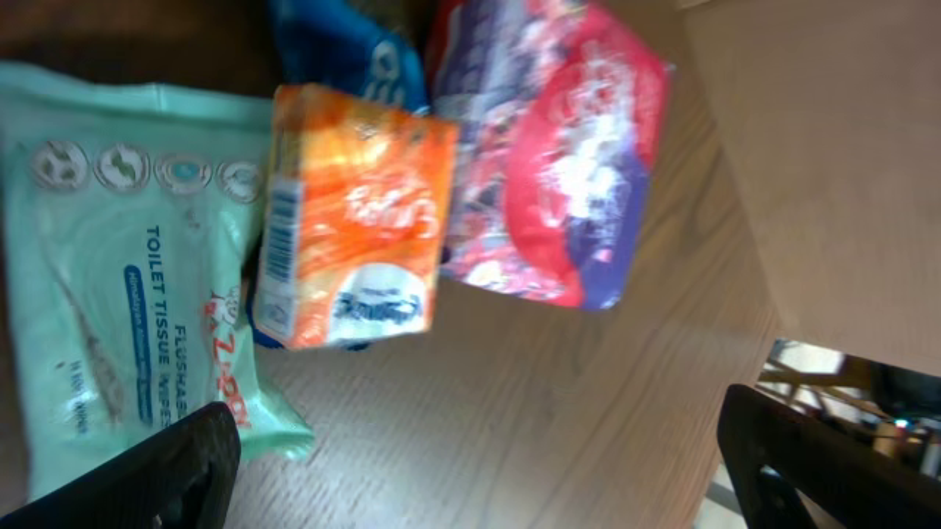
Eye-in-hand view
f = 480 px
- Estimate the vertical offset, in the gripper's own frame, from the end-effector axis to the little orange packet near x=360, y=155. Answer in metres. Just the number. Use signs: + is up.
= 0.043
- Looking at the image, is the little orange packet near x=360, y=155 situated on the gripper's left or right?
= left
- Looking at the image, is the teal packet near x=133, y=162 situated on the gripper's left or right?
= left
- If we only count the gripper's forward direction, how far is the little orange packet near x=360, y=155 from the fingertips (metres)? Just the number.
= 0.064
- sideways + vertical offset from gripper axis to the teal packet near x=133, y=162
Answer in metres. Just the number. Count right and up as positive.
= (-0.092, 0.042)
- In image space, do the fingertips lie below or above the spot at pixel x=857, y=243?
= below
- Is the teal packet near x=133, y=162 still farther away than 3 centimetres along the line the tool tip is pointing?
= yep
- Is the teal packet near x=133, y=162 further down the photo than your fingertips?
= nope
